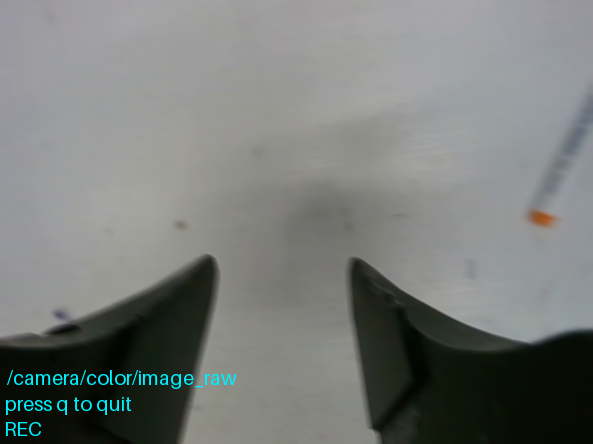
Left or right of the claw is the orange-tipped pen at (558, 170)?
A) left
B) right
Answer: B
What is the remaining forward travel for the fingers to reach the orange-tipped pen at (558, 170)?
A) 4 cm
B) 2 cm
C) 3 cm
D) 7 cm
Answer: D
